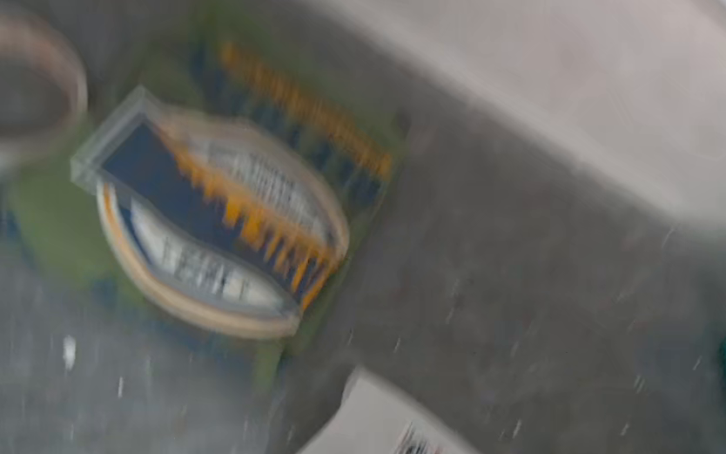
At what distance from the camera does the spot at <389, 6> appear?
Roughly 57.8 cm
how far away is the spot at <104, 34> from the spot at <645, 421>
Roughly 56.1 cm
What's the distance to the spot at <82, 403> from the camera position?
Roughly 40.1 cm
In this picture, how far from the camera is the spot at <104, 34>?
Roughly 48.4 cm
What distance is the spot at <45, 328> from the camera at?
Roughly 40.9 cm
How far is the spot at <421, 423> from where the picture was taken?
Roughly 46.8 cm
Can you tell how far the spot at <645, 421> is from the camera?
Roughly 55.1 cm
